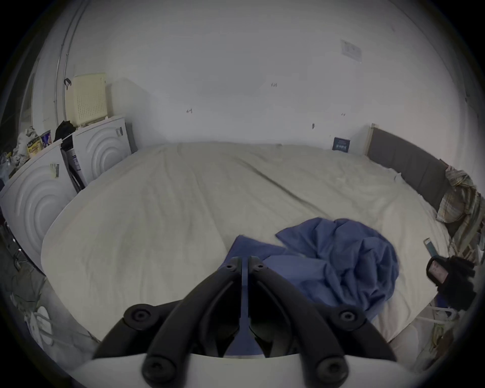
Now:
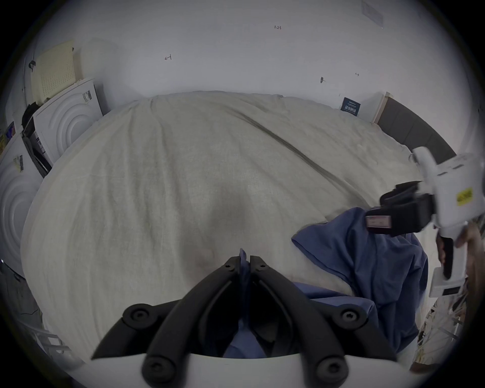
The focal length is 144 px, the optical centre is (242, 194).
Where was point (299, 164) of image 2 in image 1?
[284, 197]
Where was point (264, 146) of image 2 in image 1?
[262, 187]
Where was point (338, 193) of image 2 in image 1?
[310, 213]
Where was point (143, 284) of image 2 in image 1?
[188, 257]
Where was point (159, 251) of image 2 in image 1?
[200, 241]
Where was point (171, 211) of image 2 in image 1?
[207, 222]
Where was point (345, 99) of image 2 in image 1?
[336, 139]
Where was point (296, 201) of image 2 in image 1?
[279, 217]
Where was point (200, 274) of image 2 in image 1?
[224, 251]
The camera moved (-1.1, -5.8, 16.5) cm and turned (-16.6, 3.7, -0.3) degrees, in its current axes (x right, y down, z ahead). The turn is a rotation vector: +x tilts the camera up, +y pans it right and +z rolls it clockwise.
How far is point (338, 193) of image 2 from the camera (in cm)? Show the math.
Match in image 1: (310, 213)
Lens distortion: too large to triangulate
Depth by eye ≈ 23.5 cm
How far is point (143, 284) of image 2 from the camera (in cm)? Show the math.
Match in image 1: (188, 257)
Lens distortion: too large to triangulate
Depth by eye ≈ 12.6 cm
